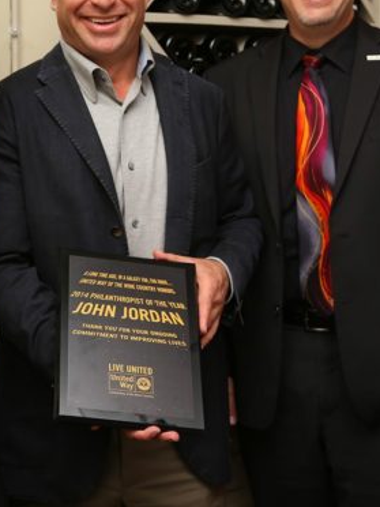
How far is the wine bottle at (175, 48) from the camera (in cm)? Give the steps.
Edges: (180, 34), (180, 66)
Real span: about 9.5 cm
Span in pixels = 66 - 34 = 32 px
Focal length: about 1010 px
Distance = focal length * real span / span in pixels = 1010 * 9.5 / 32 = 299.8 cm
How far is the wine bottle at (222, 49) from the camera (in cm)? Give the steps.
Edges: (202, 44), (238, 44)
Real span: about 10.7 cm
Span in pixels = 238 - 202 = 36 px
Distance = focal length * real span / span in pixels = 1010 * 10.7 / 36 = 300.2 cm
